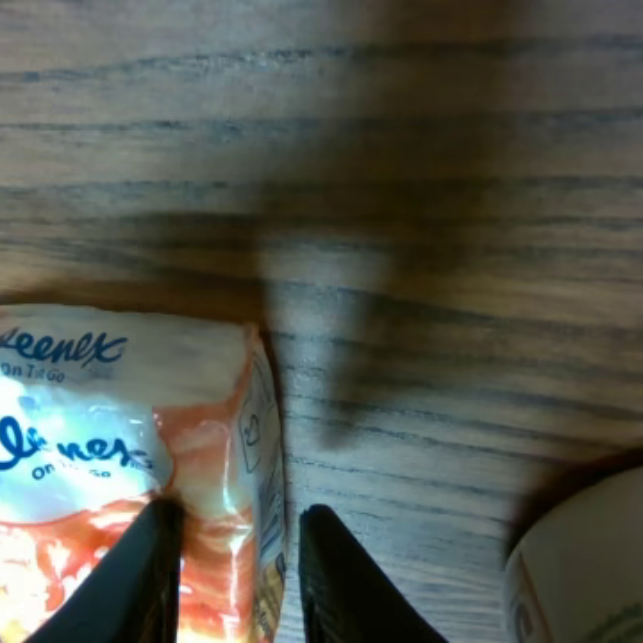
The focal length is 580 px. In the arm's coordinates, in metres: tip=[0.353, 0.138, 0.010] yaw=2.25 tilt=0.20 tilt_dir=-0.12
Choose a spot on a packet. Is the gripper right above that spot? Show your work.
Packet: pixel (70, 411)
Where the gripper would land: (246, 531)
Error right in the image ≈ -0.026 m
Error up in the image ≈ 0.024 m
Image right, in the arm's axes = (cos(yaw), sin(yaw)) = (cos(2.25), sin(2.25)) = (-0.628, 0.778)
Image up, in the arm's axes = (-sin(yaw), cos(yaw)) = (-0.778, -0.628)
Move = error right × image right + error up × image up = -0.026 × (-0.628, 0.778) + 0.024 × (-0.778, -0.628) = (-0.002, -0.035) m
New position = tip + move = (0.353, 0.138) + (-0.002, -0.035) = (0.351, 0.103) m
Distance to move = √((-0.002)² + (-0.035)²) = 0.035 m
Lined up (within 0.02 m)? 0.035 ≥ 0.02, so no
